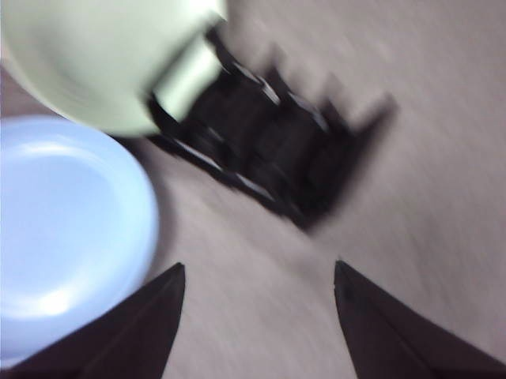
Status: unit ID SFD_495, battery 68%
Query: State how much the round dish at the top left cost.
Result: Can't tell from the photo.
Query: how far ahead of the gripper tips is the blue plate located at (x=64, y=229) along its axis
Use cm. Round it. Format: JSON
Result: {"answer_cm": 17}
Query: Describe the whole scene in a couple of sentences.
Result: A black slotted object, possibly a rack, sits on a grey-brown surface beside a light blue plate and a pale greenish round dish. Two dark gripper fingers reach in from the bottom edge, and the view is somewhat blurry.
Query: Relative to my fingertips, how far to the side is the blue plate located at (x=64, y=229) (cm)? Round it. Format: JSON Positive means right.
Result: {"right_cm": -17}
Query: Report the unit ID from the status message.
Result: SFD_495
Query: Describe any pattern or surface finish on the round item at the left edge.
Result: It is plain and smooth, with a few shiny highlights.
